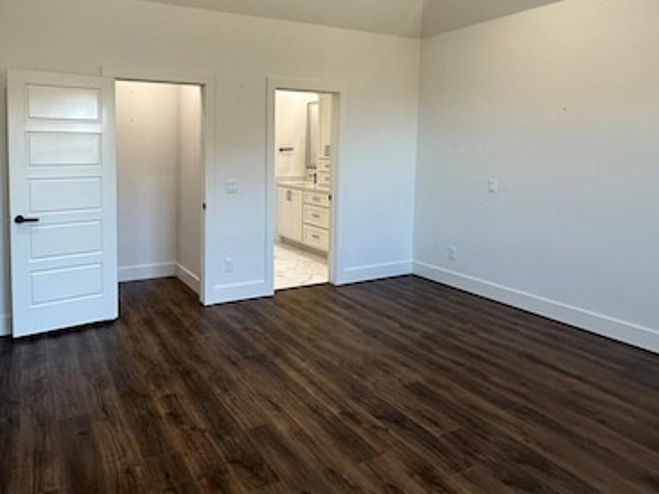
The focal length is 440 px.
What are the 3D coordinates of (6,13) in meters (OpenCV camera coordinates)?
(-2.51, -1.81, 2.70)

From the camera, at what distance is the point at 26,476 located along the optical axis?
6.37 ft

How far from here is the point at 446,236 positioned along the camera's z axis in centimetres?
533

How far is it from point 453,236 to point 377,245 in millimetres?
804

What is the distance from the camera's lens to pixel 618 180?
4.02 metres

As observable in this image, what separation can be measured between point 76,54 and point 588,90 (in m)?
4.31

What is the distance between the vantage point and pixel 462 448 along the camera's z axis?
261cm

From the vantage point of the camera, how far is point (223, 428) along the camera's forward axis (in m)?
2.48

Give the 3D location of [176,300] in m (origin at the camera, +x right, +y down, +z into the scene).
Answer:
(-1.57, 0.52, 4.29)

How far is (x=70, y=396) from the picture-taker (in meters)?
2.57

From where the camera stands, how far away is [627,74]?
3817mm

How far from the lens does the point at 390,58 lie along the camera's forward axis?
4992 millimetres

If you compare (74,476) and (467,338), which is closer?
(74,476)

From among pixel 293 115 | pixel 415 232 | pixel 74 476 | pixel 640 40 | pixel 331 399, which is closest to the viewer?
pixel 74 476

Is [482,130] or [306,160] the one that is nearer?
[482,130]

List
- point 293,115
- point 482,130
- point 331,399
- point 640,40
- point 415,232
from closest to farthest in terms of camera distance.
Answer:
point 331,399 → point 640,40 → point 482,130 → point 415,232 → point 293,115

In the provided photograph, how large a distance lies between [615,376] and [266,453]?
252 cm

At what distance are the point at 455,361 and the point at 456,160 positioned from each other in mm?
2388

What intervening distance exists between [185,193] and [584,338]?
12.7 feet

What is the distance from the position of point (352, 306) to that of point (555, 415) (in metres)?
1.86

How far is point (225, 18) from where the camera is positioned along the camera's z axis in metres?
3.75

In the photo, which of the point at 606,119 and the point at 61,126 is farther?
the point at 606,119

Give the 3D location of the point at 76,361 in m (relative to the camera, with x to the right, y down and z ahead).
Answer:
(-1.82, 0.81, 2.96)
